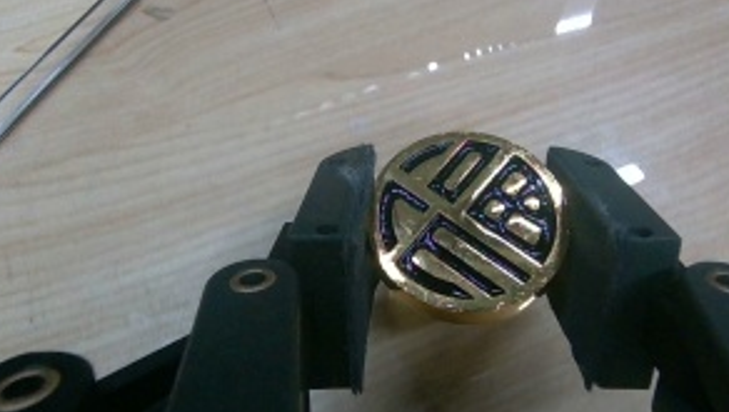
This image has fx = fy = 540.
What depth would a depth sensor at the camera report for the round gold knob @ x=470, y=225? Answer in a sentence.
The camera's distance to the round gold knob @ x=470, y=225 comes out to 0.090 m.

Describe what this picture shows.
A black two-jawed gripper holds a round gold object with a dark inlaid pattern on top, above a pale wood-grain surface.

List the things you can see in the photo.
A round gold object with a dark pattern, a black gripper, and part of a thin metallic strip in the top left corner.

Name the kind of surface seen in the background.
It is a glossy, light-coloured surface with a wood-grain look.

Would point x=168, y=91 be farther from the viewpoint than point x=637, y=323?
yes

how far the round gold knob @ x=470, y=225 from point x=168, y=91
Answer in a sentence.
A straight line from the round gold knob @ x=470, y=225 to point x=168, y=91 would be 0.100 m long.

